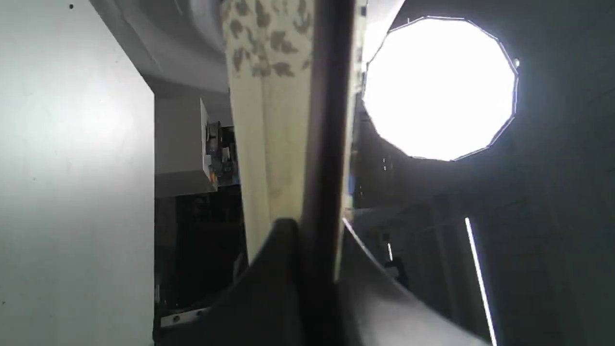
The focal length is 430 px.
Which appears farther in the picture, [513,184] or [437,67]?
[513,184]

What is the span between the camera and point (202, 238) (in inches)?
160.01

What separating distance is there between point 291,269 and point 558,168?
442.5 centimetres

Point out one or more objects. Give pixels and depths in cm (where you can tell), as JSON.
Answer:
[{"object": "dark bar", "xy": [324, 144]}, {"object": "bright studio light", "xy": [440, 88], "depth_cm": 307.1}]

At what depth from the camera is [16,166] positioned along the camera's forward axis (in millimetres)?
291

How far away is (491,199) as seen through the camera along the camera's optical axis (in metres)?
4.757

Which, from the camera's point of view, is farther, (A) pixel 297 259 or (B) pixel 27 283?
(B) pixel 27 283

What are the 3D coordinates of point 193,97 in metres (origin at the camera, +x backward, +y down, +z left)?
(-2.484, -0.437, 0.659)

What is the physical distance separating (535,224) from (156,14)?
395.2 cm

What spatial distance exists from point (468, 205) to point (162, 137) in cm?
373.3

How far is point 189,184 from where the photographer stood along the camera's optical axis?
2.567 m

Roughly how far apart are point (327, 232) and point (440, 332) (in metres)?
0.027

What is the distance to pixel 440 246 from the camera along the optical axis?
5.221 meters

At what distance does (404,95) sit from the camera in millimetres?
3112

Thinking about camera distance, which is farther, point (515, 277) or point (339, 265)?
point (515, 277)

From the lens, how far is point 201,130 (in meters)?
2.429

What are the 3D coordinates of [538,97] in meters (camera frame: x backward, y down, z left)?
(-3.681, -0.640, -1.948)

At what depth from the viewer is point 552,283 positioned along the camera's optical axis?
4.247 metres
